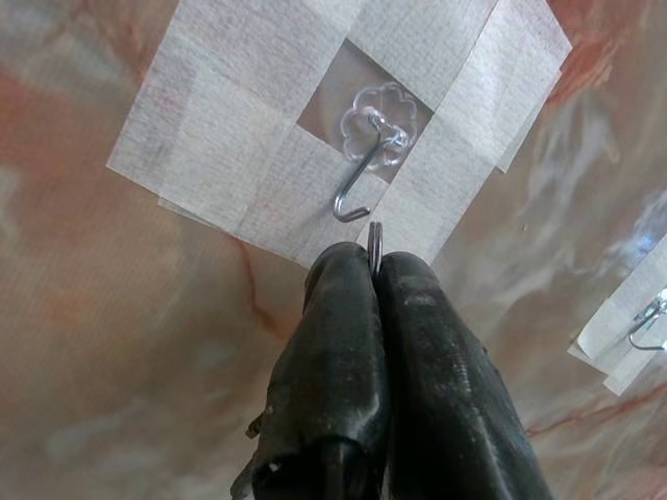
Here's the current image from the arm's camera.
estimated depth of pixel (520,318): 17.9 centimeters
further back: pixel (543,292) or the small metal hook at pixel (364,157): pixel (543,292)
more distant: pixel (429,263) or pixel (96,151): pixel (429,263)
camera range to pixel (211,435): 13.3 centimeters
